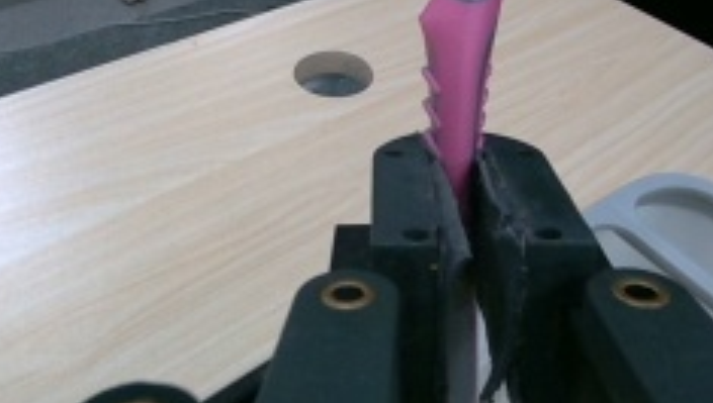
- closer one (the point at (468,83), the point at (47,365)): point at (468,83)
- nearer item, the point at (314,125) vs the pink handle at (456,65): pink handle at (456,65)
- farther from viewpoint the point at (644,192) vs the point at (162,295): point at (162,295)
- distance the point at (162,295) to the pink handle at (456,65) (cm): 23.0
